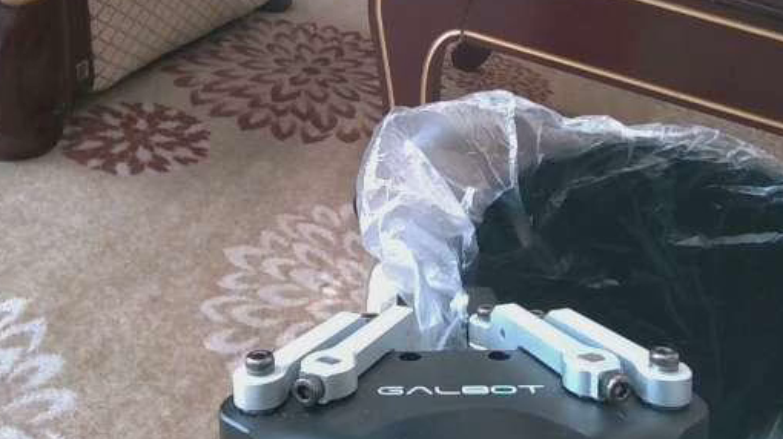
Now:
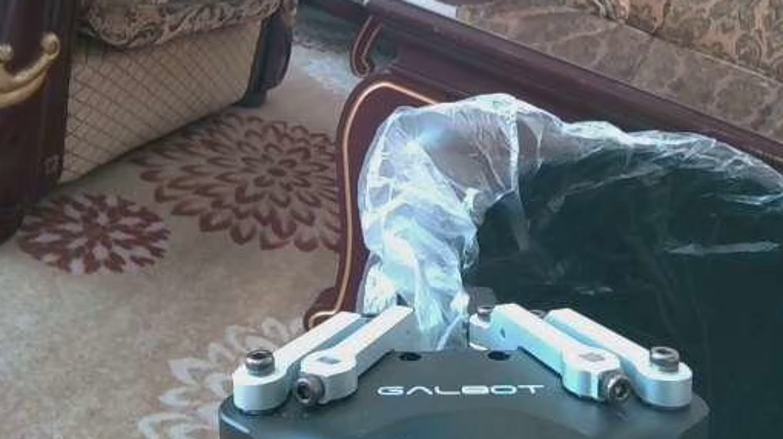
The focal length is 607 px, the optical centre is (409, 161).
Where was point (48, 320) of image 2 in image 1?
[100, 218]
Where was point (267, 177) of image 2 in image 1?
[302, 76]
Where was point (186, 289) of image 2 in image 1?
[233, 183]
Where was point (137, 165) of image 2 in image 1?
[169, 72]
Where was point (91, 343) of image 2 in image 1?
[145, 237]
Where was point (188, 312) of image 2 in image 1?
[237, 204]
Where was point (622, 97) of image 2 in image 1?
out of view
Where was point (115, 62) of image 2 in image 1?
out of view
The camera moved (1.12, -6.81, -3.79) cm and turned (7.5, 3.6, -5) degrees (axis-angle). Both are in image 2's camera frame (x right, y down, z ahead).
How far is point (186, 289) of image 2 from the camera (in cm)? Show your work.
Match in image 1: (233, 183)
Lens distortion: small
Without the rotation = (233, 183) rotated by (-7.5, -3.6, 5) degrees = (184, 247)
Shift in y = 247 - 289 = -42 px
Pixels from centre = 247 - 161 = 86 px
Depth = (focal length × move down - pixels from centre × move ahead) / shift = (607 × (-6.81) - 86 × (-3.79)) / (-42) = (-4133.67 - (-325.94)) / (-42) = -3807.73 / (-42) = 90.7 cm
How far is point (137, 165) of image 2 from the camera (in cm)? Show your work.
Match in image 1: (169, 72)
Lens distortion: small
Without the rotation = (169, 72) rotated by (-7.5, -3.6, 5) degrees = (133, 128)
Shift in y = 128 - 165 = -37 px
Pixels from centre = 128 - 161 = -33 px
Depth = (focal length × move down - pixels from centre × move ahead) / shift = (607 × (-6.81) - (-33) × (-3.79)) / (-37) = (-4133.67 - 125.07) / (-37) = -4258.74 / (-37) = 115.1 cm
